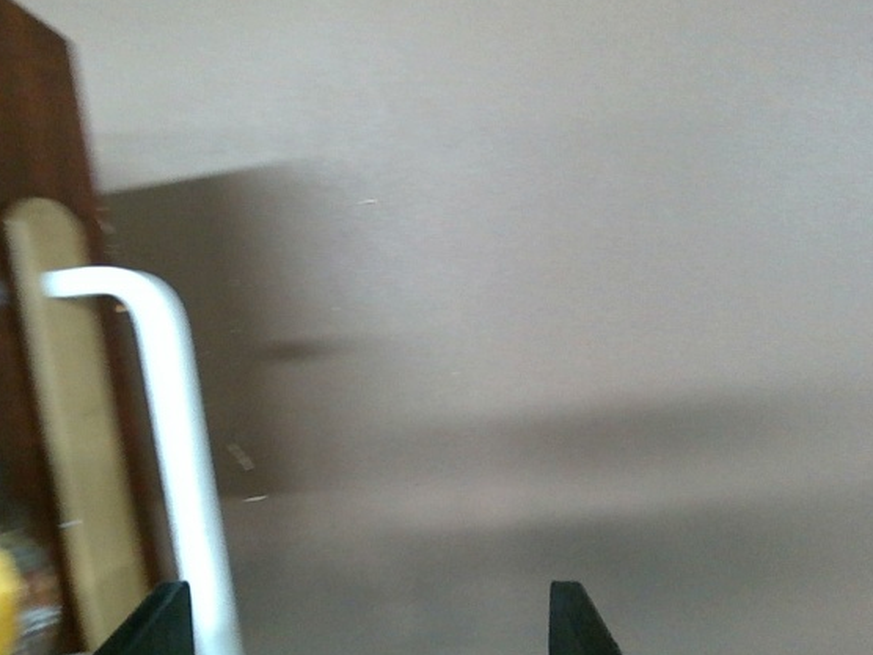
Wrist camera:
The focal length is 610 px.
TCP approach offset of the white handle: 12 mm
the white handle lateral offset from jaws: left 61 mm
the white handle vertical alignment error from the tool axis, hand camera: up 78 mm
